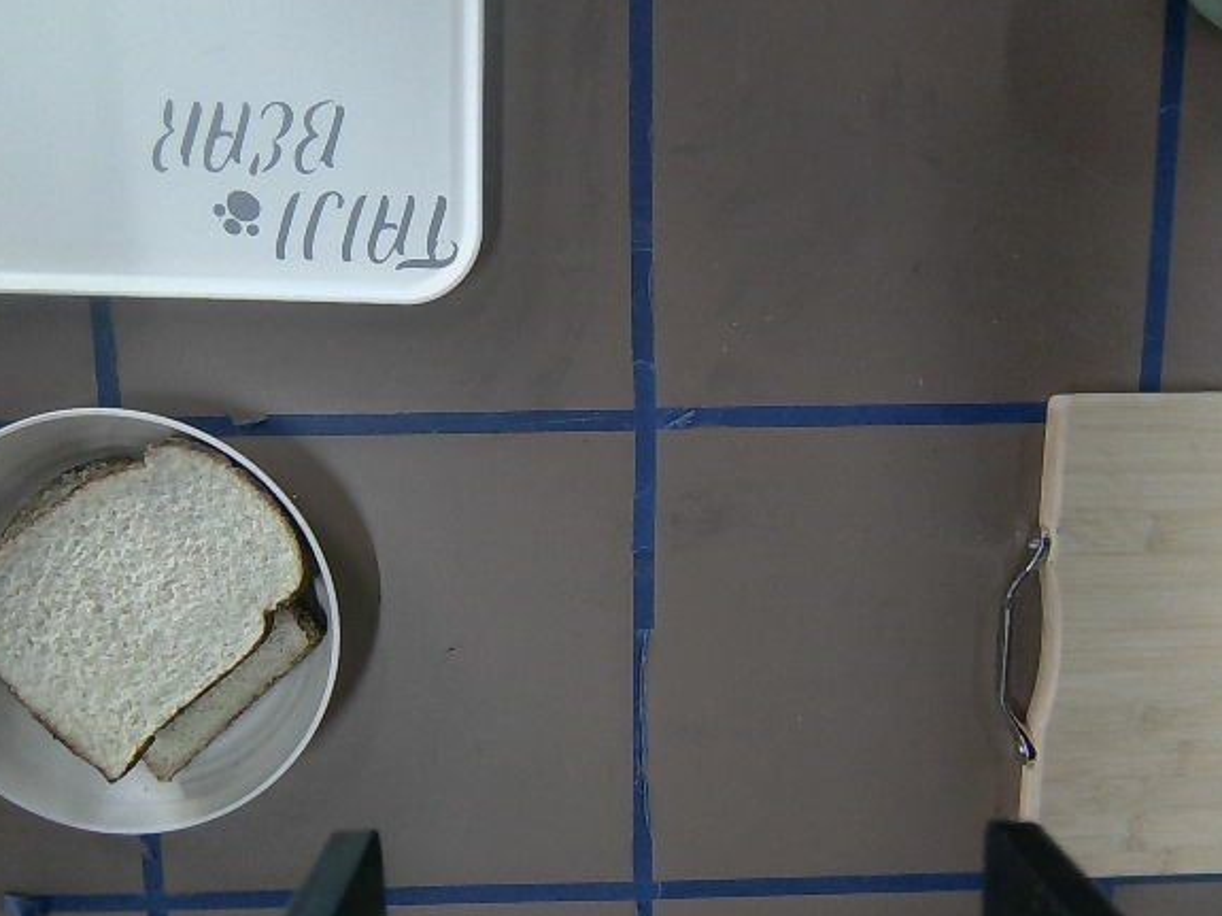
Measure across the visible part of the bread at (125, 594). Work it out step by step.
Physical span ≈ 13.5 cm
Edges: (20, 697), (248, 474)
Span in pixels = √((248 - 20)² + (697 - 474)²) = 319 px
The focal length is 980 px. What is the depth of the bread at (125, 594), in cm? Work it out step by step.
Depth = focal length × physical span / span in pixels = 980 × 13.5 / 319 = 41.5 cm
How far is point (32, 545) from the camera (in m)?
0.420
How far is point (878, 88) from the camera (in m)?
0.435
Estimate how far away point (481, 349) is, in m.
0.450
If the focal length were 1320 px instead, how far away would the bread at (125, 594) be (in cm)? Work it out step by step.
Depth = focal length × physical span / span in pixels = 1320 × 13.5 / 319 = 55.9 cm
